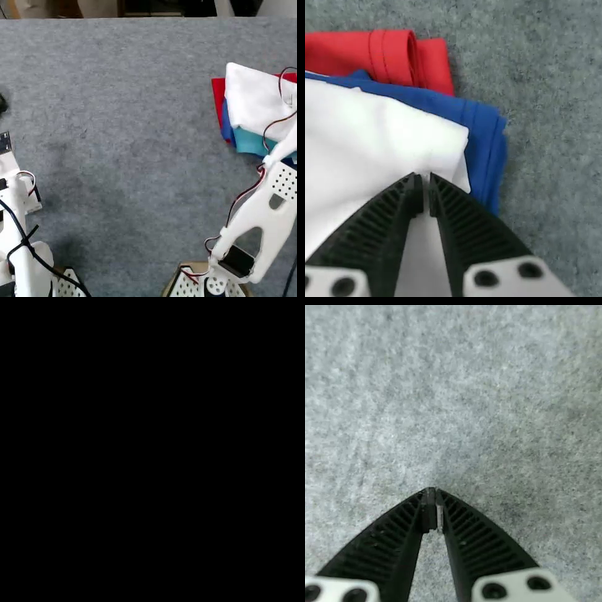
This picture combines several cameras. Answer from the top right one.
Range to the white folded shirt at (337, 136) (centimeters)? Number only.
13.3
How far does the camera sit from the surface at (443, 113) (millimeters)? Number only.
150
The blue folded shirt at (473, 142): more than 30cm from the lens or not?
No
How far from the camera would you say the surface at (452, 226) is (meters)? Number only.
0.098
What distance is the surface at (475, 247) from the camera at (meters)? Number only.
0.088
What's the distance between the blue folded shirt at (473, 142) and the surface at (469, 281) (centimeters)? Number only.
9.2
